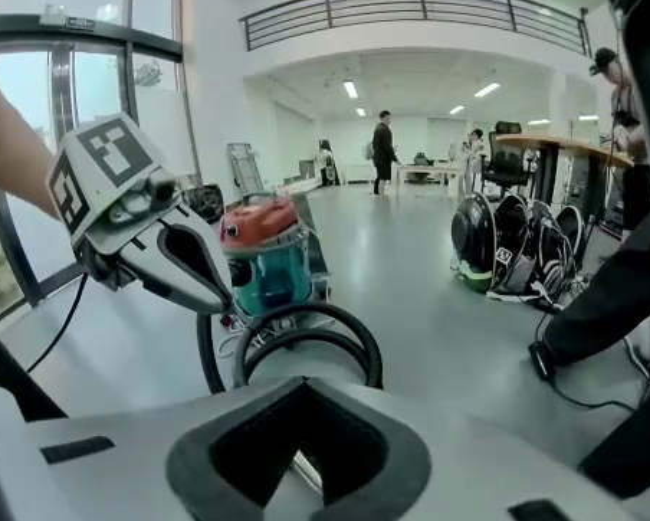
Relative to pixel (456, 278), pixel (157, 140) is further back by 1137 mm.
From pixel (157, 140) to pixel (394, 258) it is 3150 mm.
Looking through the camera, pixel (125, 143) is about 125 mm away.
